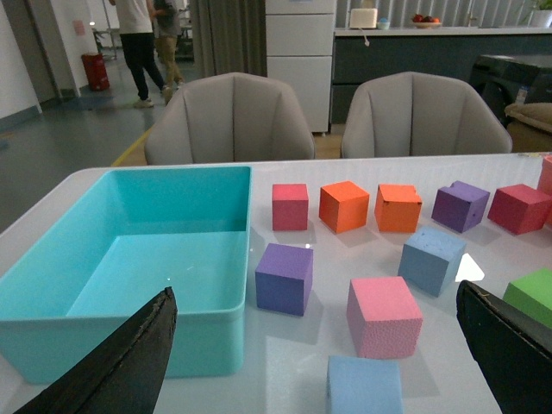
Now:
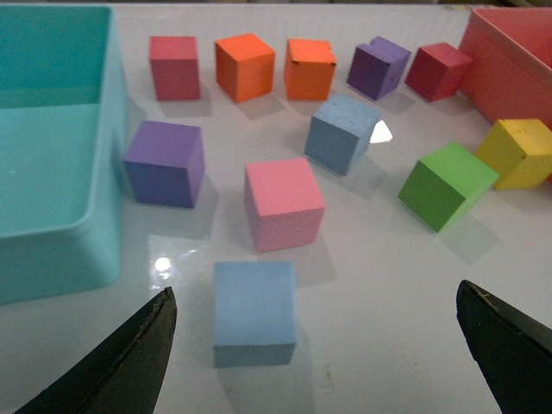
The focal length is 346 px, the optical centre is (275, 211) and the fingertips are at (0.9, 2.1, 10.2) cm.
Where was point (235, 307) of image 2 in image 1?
[349, 396]
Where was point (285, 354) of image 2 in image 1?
out of view
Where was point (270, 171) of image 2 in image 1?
[372, 284]
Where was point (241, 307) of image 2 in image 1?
[354, 396]
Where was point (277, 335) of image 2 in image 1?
out of view
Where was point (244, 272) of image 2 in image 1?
[356, 365]
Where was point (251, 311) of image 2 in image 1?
[364, 399]
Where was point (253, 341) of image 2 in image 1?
out of view
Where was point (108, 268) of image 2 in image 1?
[238, 357]
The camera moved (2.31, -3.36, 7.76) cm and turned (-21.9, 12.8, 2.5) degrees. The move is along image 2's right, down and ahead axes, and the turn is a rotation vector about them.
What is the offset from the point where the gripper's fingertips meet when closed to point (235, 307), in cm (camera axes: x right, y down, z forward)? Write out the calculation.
Match in image 1: (349, 396)
Lens distortion: small
With the camera's turn undone = (349, 396) rotated by (21.9, -12.8, -2.5) degrees = (270, 245)
Disparity in y = 245 − 307 = -62 px
Pixels from centre = 245 − 211 = 34 px
Depth = (focal length × move down − pixels from centre × move ahead) / disparity = (346 × (-3.36) − 34 × 7.76) / (-62) = (-1162.56 − 263.84) / (-62) = -1426.4 / (-62) = 23.0 cm
Right of the camera = (x − centre x) × depth / focal length = (235 − 275) × 23.0 / 346 = -2.7 cm
Down from the camera = (y − centre y) × depth / focal length = (307 − 211) × 23.0 / 346 = 6.4 cm
Offset = (right, down, depth) − fingertips = (-2.7, 6.4, 23.0) − (0.9, 2.1, 10.2) = (-3.6, 4.3, 12.8) cm
If I closed now, would that point be between the fingertips? no
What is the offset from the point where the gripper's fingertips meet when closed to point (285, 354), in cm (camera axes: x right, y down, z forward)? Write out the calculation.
Match in image 1: out of view, so can't triangulate
Estimated depth ≈ 24.3 cm
Right of the camera = (x − centre x) × depth / focal length = (285 − 275) × 24.3 / 346 = 0.7 cm
Down from the camera = (y − centre y) × depth / focal length = (354 − 211) × 24.3 / 346 = 10.0 cm
Offset = (right, down, depth) − fingertips = (0.7, 10.0, 24.3) − (0.9, 2.1, 10.2) = (-0.2, 7.9, 14.1) cm
If I closed now, would that point be between the fingertips? no
